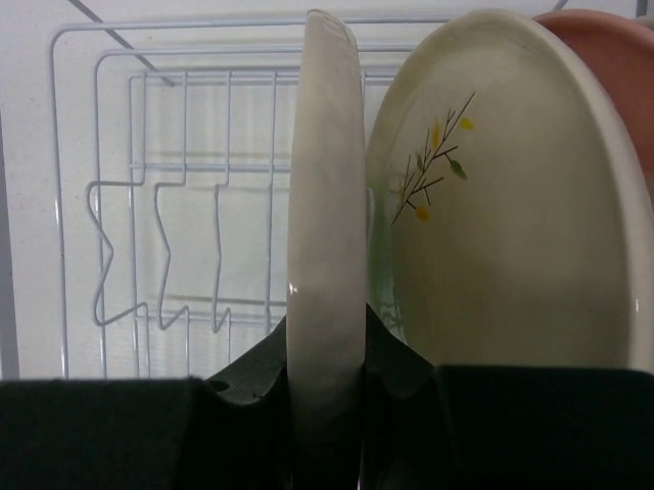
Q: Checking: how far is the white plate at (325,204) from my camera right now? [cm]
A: 8.7 centimetres
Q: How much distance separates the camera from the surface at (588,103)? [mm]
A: 96 millimetres
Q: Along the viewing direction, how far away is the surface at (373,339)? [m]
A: 0.103 metres
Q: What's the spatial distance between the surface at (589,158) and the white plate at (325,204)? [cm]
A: 6.6 centimetres
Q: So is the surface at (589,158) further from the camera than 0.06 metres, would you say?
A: yes
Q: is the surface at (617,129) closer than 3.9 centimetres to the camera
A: no
